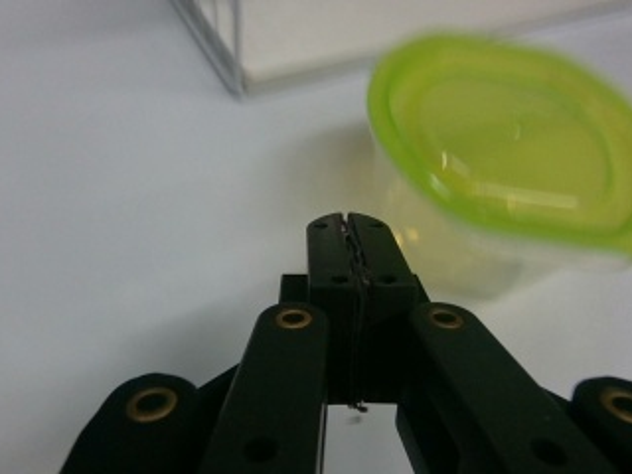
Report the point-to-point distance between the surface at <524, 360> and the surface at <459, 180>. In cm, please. About 8.1 cm.
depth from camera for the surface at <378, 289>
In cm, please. I'd estimate 7.9 cm.
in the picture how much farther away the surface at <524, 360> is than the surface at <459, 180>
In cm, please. 3.4 cm.
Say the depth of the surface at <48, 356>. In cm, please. The surface at <48, 356> sits about 14.1 cm away.
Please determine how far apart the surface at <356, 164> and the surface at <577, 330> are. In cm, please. 11.9 cm or so.
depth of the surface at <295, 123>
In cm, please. It's roughly 22.1 cm from the lens.
